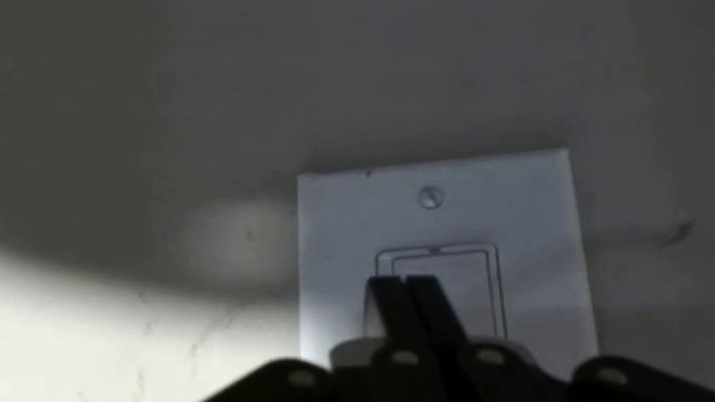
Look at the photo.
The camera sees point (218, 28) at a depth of 0.248 meters.
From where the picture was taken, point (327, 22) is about 0.244 meters away.
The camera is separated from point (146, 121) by 0.240 meters.
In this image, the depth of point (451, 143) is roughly 0.224 meters.
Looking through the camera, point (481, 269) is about 0.209 meters away.
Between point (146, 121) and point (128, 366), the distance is 0.080 meters.
